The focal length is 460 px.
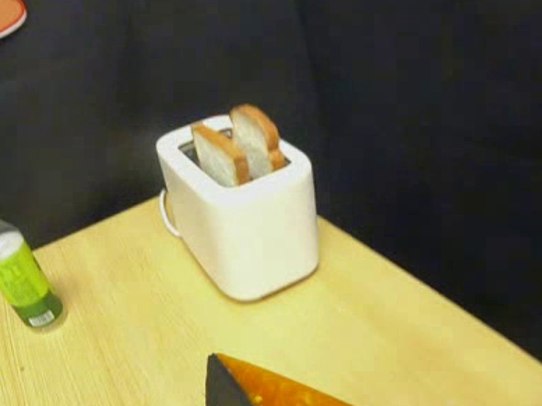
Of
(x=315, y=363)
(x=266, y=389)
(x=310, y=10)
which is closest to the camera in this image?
(x=266, y=389)

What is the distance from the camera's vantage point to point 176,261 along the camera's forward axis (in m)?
0.598

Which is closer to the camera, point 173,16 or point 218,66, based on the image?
point 173,16

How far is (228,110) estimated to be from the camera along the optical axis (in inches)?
31.89

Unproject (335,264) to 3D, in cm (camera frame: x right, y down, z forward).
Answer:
(8.3, 8.3, 53.9)

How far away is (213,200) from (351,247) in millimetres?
220

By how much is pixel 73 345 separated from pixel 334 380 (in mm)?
307

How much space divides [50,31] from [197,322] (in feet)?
1.707

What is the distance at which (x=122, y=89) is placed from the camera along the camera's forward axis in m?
0.677

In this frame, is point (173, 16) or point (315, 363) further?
point (173, 16)

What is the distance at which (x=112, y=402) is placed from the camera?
39.8 centimetres

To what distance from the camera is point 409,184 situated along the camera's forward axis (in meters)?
0.841

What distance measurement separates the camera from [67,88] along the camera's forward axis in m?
0.624

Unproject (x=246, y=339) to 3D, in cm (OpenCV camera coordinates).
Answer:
(-1.7, 16.4, 46.1)

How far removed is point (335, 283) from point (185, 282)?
7.52 inches

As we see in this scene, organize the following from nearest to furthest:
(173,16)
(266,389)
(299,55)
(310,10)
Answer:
(266,389) < (173,16) < (310,10) < (299,55)

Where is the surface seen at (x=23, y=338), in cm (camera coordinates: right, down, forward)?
(-30.2, 20.9, 48.7)

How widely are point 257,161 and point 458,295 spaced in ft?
2.189

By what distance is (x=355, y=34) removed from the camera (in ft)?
2.391

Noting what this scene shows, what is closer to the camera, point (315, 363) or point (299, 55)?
point (315, 363)

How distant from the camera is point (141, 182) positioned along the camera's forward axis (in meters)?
0.777

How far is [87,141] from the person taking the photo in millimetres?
683

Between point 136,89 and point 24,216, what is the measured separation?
31.8 centimetres
